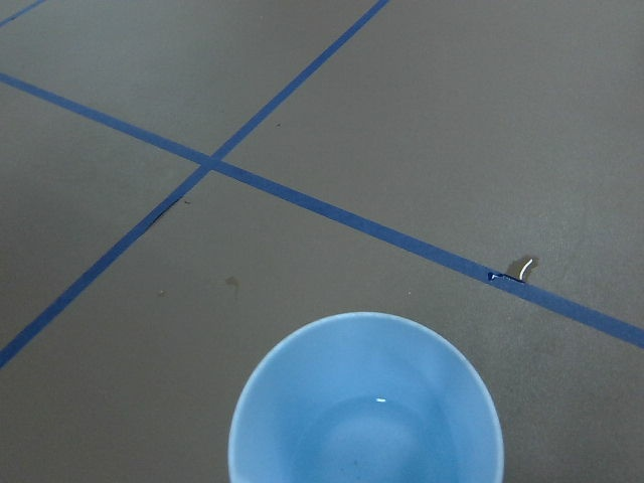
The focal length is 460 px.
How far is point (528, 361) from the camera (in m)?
0.222
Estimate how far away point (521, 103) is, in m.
0.338
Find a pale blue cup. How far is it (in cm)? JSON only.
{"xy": [365, 397], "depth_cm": 19.4}
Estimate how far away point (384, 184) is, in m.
0.304
